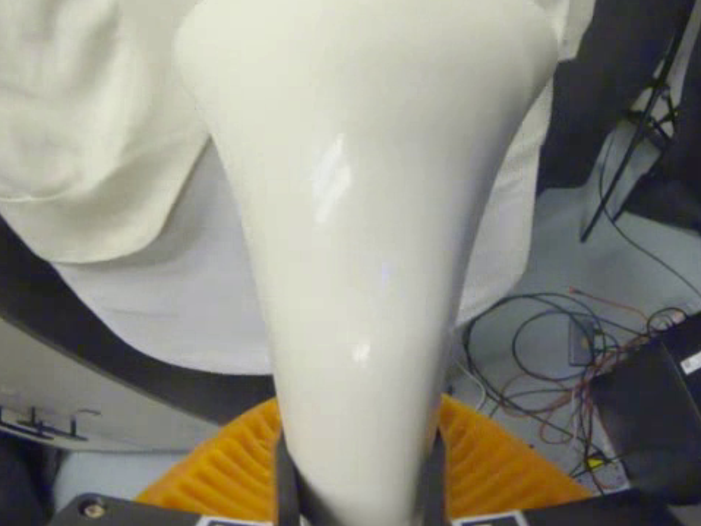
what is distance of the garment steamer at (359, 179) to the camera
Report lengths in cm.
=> 9.4 centimetres or so.
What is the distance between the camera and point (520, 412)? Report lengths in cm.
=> It's about 97.9 centimetres away.
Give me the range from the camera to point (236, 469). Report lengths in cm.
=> Approximately 10.3 centimetres.
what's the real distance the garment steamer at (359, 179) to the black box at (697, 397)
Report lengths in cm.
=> I'd say 74.3 centimetres.
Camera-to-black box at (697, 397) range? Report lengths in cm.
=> It's roughly 55.8 centimetres from the lens.
